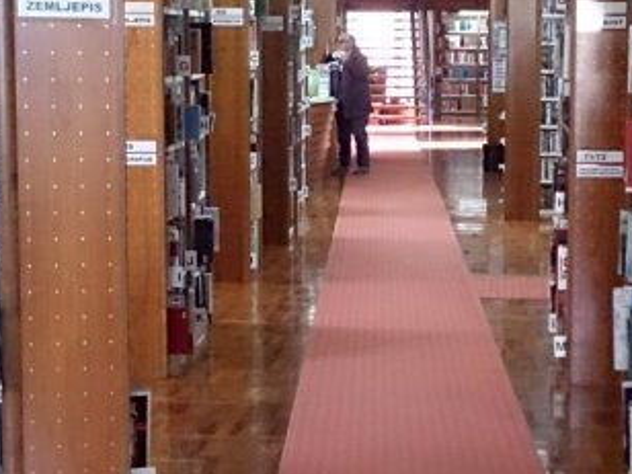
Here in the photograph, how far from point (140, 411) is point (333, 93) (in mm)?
17981

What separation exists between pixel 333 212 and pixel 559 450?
10.1 meters

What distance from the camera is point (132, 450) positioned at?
15.6 ft

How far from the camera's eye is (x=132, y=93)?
8447mm

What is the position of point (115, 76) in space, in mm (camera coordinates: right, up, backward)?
(-529, 422, -4533)

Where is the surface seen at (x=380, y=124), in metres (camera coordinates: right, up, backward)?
(1.21, 2.10, -31.83)

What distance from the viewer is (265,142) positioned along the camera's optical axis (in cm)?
1398

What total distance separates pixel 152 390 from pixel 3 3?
442 cm

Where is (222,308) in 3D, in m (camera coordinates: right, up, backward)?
(-0.61, -0.47, -11.15)

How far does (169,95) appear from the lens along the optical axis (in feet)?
29.8

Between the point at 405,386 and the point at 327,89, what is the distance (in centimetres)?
1614

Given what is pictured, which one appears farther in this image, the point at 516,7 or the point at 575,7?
the point at 516,7

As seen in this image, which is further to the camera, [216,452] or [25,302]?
[216,452]

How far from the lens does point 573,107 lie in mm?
8119

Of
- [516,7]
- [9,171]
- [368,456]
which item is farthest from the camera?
[516,7]

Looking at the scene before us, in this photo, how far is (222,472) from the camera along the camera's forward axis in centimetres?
695

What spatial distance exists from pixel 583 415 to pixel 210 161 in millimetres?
4551

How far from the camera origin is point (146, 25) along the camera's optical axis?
843 cm

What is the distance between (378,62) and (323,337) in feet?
72.1

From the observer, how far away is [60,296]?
4.57m

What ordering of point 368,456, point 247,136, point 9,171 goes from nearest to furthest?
point 9,171, point 368,456, point 247,136

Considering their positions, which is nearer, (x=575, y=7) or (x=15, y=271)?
(x=15, y=271)

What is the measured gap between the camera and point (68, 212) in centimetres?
456
